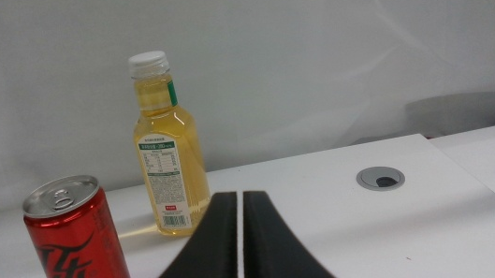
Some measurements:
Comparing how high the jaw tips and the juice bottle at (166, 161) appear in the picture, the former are lower.
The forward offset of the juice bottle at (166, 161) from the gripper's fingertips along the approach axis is 29 cm.
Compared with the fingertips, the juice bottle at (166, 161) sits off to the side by 7 cm left.
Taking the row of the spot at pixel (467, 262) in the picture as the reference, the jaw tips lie above it.
